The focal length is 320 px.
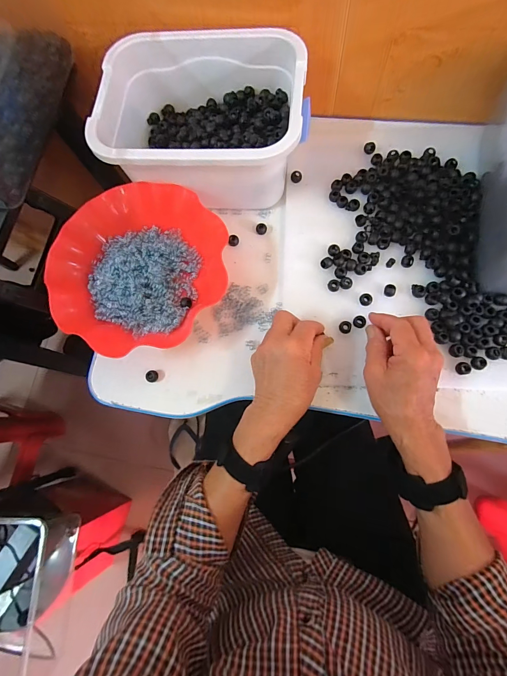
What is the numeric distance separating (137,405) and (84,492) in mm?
712

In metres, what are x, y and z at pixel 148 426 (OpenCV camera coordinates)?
(-0.350, 0.295, 1.055)

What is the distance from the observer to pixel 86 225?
17.00 inches

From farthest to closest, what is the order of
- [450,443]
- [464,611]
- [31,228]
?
[450,443], [31,228], [464,611]

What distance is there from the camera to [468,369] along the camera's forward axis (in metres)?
0.372

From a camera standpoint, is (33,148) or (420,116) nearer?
(33,148)

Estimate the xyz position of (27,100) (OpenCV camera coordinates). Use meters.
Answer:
(-0.264, -0.279, 0.373)

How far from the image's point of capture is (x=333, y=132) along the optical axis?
473 mm

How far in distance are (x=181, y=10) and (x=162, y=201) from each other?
239mm

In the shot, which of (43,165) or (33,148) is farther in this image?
(43,165)

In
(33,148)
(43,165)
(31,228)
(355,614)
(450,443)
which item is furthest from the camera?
(450,443)

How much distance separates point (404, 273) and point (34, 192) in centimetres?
60.0

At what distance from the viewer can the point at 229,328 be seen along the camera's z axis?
1.398 ft

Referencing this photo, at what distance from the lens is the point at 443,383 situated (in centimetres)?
38.3

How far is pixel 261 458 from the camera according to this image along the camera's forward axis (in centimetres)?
32.2

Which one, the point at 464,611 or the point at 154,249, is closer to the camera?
the point at 464,611

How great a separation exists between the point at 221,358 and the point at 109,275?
18.7 centimetres

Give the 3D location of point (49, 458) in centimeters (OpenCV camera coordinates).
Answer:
(-67.5, 40.1, 105.6)

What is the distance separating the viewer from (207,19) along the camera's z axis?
0.414 metres

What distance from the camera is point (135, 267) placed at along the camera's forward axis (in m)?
0.430

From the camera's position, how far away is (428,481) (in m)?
0.305

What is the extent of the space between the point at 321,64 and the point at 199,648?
26.68 inches

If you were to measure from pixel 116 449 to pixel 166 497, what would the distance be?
81.5cm
